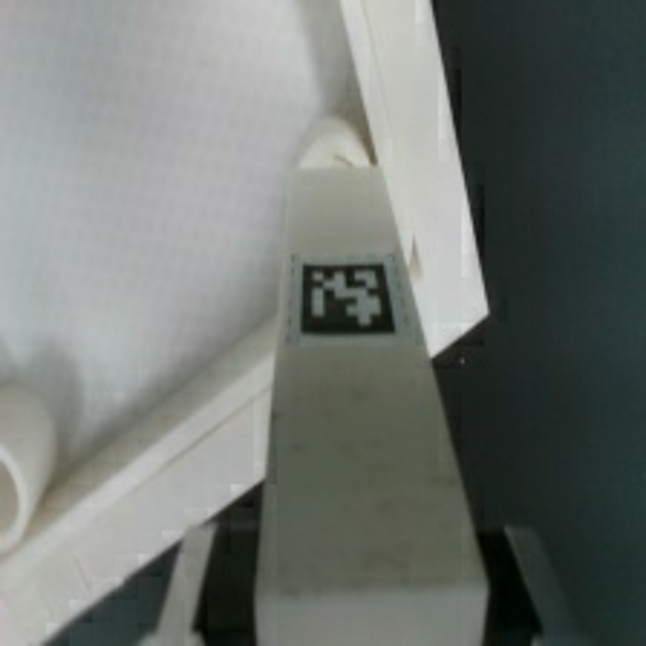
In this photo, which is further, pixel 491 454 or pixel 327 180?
pixel 491 454

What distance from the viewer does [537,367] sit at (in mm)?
219

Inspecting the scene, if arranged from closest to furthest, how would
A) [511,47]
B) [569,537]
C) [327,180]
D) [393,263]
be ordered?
[393,263]
[327,180]
[511,47]
[569,537]

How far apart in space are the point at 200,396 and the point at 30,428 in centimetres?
7.9

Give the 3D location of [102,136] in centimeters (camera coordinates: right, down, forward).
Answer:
(-9.2, -4.2, 18.8)

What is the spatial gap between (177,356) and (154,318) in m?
0.014

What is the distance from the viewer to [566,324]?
0.214 metres

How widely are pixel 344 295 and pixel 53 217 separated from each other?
15.7 cm

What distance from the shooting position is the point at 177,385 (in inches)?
8.39

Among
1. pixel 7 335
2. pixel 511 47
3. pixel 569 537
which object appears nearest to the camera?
pixel 511 47

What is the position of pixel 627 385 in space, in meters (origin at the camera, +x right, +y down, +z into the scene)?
(0.145, 0.018, 0.222)

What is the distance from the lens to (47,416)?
0.703ft

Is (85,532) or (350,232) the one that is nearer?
(350,232)

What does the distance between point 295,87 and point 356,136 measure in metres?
0.029

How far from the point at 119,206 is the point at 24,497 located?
8.1 centimetres

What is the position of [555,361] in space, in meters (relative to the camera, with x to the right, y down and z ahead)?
(0.109, 0.012, 0.218)

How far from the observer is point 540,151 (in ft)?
0.641

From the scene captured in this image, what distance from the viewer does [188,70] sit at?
0.182 metres

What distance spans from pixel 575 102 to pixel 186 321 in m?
0.176

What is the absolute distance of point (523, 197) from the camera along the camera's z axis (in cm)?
20.0

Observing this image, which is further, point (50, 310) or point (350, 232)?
point (50, 310)

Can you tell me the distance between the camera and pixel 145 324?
0.206m

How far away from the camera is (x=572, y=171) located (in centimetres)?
19.8
